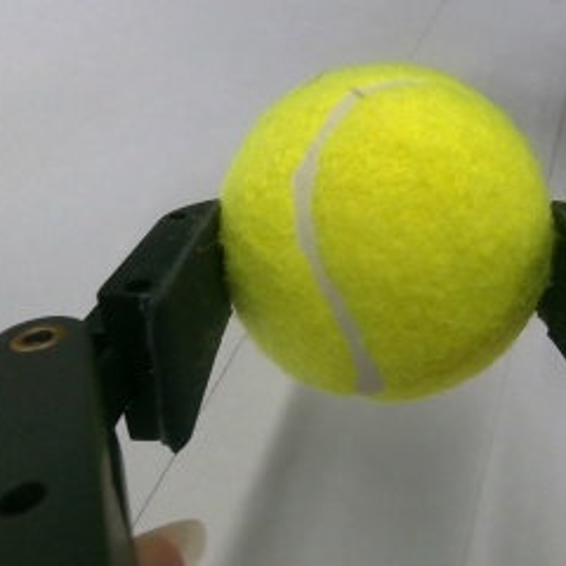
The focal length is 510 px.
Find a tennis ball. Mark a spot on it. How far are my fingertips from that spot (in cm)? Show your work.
Where the fingertips would meet: pixel (373, 261), depth ≈ 10.8 cm
Tennis ball: pixel (387, 229), depth ≈ 6.9 cm
Ahead = object depth - fingertip depth = 6.9 - 10.8 = -3.9 cm
Right of the fingertips ≈ 0.0 cm
Down from the fingertips ≈ -0.3 cm
Total distance = √(ahead² + right² + down²) = √((-3.9)² + 0.0² + (-0.3)²) = 3.9 cm
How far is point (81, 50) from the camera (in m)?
0.250
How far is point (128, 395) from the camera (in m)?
0.072
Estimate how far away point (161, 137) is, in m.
0.227
